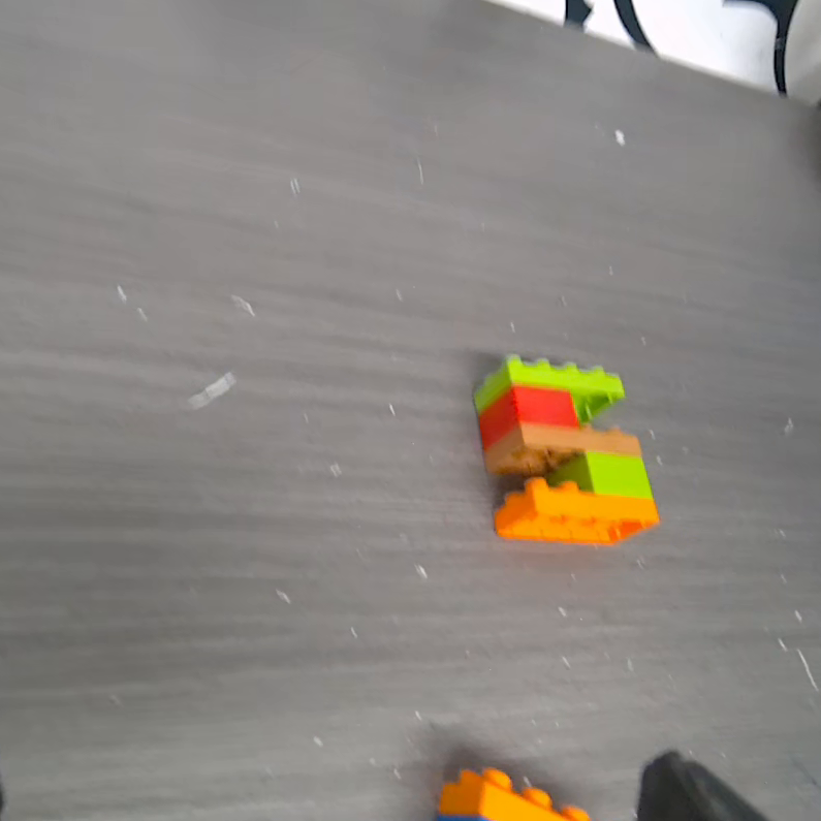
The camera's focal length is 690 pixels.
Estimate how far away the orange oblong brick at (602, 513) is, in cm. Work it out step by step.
Physical size ≈ 6.9 cm
Edge pixels: (501, 507), (658, 517)
Apparent size = sqrt((658 - 501)^2 + (517 - 507)^2) = 157 px
Distance from the camera = focal length * physical size / apparent size = 690 * 6.9 / 157 = 30.3 cm
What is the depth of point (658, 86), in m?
0.564
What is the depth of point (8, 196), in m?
0.310
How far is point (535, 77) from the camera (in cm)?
50.9
